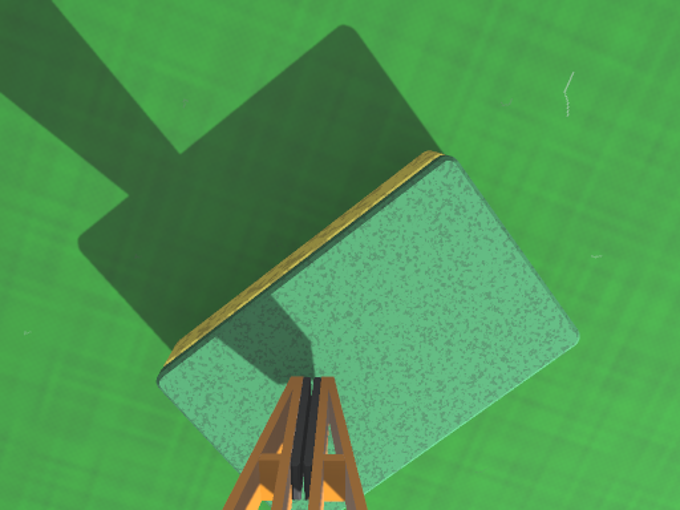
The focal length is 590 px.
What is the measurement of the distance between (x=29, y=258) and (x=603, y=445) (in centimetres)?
17.7

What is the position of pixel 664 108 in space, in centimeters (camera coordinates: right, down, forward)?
(8.8, -4.0, 16.0)

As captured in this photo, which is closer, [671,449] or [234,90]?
[234,90]

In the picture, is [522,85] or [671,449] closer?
[522,85]

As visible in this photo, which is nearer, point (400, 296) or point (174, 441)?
point (400, 296)

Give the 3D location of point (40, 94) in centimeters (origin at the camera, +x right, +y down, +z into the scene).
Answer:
(-7.6, -4.1, 15.1)

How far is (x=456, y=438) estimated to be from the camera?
0.589 ft

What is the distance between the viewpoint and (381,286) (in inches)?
5.57

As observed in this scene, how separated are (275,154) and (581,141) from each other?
83mm

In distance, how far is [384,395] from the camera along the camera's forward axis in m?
0.15

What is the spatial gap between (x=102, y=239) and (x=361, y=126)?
0.250 feet

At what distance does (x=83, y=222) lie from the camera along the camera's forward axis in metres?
0.16

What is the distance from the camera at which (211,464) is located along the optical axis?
17.7 cm

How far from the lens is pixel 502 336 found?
14.6 centimetres

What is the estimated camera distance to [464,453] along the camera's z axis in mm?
181

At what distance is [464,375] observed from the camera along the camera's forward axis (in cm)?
14.8

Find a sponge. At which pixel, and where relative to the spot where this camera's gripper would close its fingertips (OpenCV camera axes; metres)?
[377,326], offset (0.016, -0.016, 0.002)

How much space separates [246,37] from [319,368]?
0.09 meters
